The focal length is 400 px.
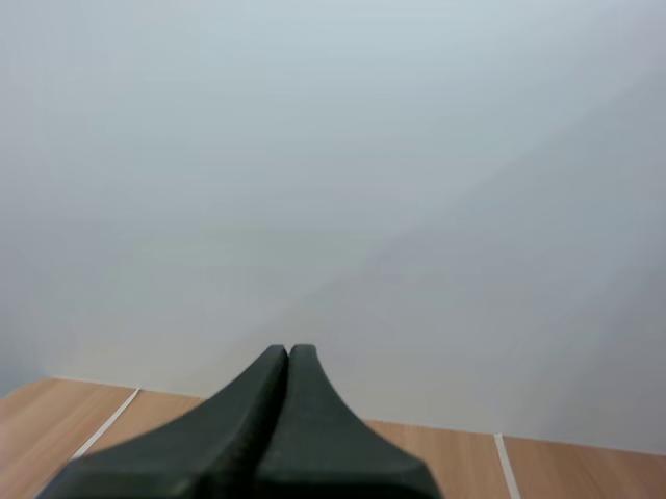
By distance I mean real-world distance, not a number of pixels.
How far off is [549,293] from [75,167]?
690mm

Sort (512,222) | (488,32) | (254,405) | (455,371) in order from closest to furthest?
(254,405)
(488,32)
(512,222)
(455,371)

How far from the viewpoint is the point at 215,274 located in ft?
1.991

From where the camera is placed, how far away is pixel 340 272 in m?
0.572

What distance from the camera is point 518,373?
579 mm

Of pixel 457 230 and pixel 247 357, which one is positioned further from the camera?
pixel 247 357

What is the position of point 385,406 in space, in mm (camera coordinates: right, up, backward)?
(79, -244, -636)

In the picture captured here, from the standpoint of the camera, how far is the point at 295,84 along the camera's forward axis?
496mm

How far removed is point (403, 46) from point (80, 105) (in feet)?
1.440

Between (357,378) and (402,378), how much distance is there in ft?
0.227

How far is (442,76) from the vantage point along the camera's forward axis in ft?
1.539

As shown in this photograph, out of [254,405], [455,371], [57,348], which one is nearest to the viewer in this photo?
[254,405]

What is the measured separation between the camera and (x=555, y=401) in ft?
1.915

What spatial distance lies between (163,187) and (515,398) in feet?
1.960

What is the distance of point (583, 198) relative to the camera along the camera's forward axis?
487mm

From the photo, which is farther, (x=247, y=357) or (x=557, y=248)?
(x=247, y=357)

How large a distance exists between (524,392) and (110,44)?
743 millimetres

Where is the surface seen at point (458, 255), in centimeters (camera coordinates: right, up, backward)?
(16.3, -0.2, -53.6)

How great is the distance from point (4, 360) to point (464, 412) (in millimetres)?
830

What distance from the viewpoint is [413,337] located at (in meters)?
0.588

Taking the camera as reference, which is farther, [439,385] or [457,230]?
[439,385]

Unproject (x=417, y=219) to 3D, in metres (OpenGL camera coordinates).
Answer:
(0.107, 0.044, -0.529)

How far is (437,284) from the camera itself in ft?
1.817
